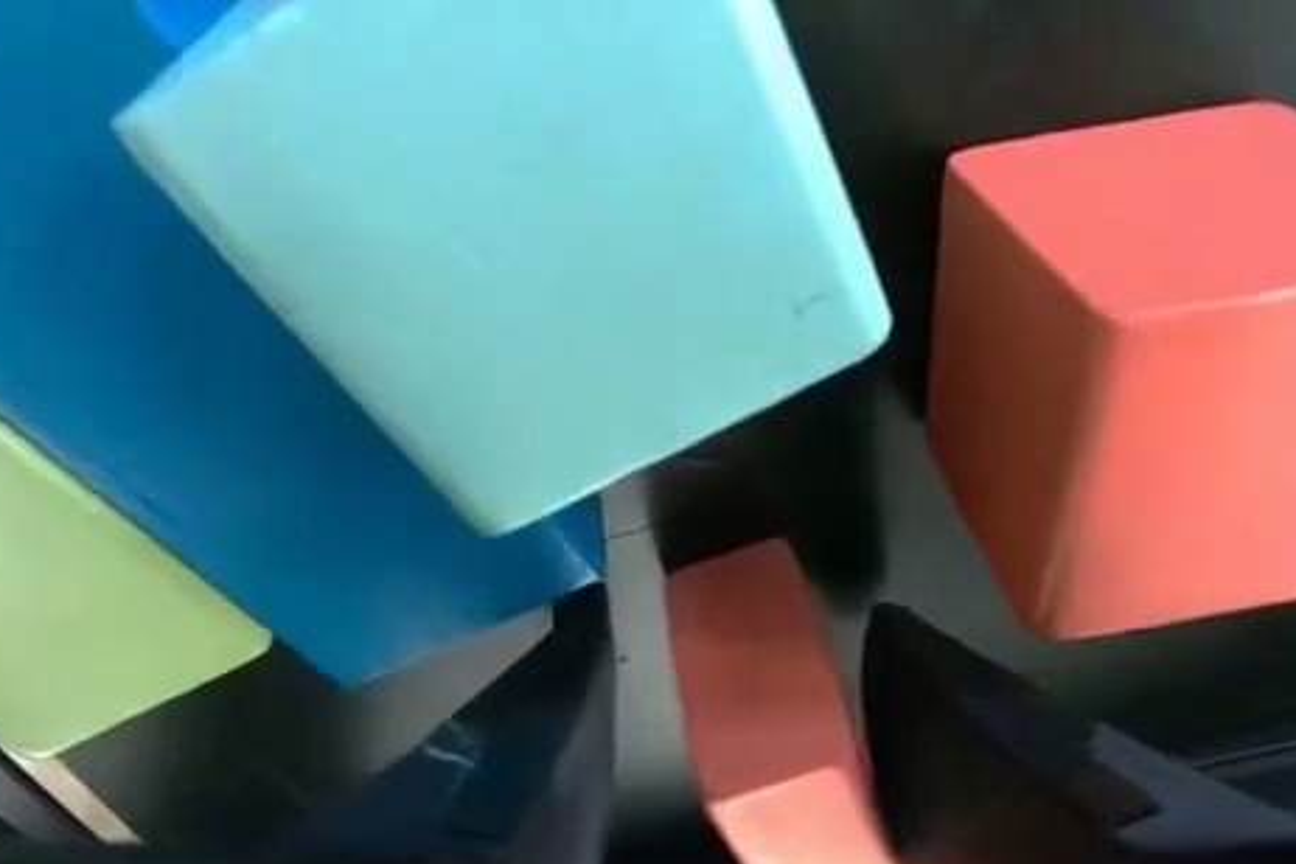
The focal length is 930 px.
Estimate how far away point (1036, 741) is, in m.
0.07
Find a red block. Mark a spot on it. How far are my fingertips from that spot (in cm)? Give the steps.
Where the fingertips would meet: pixel (766, 663), depth ≈ 10.9 cm
Red block: pixel (1232, 295), depth ≈ 5.8 cm
Ahead = object depth - fingertip depth = 5.8 - 10.9 = -5.1 cm
Right of the fingertips ≈ 2.5 cm
Down from the fingertips ≈ -3.2 cm
Total distance = √(ahead² + right² + down²) = √((-5.1)² + 2.5² + (-3.2)²) = 6.5 cm
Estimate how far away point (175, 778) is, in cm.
12.1
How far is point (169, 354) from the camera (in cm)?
6.0
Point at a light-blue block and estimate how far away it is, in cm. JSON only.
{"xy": [511, 186], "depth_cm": 4.6}
